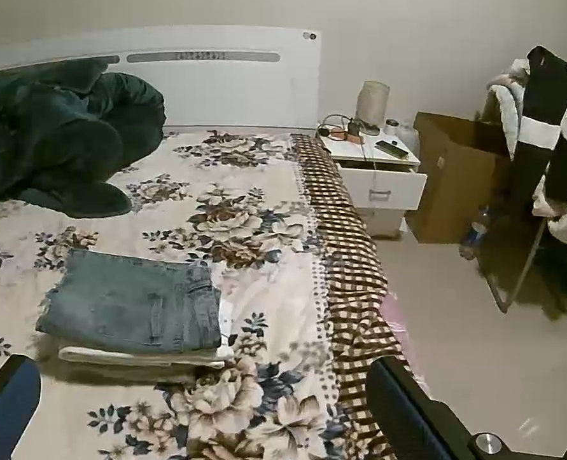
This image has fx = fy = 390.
Seen from the camera, which is farther off, the surface at (444, 117) or the surface at (387, 171)?

The surface at (444, 117)

In this image, is the surface at (148, 188) over 9 feet away from the camera?

No

camera to the surface at (10, 181) distance pls
Measure in feet. Round it. Don't use digits.

Three feet

Give me the range from the camera to the surface at (282, 175). Measure in feet. Round it. Don't use digits.

Five feet

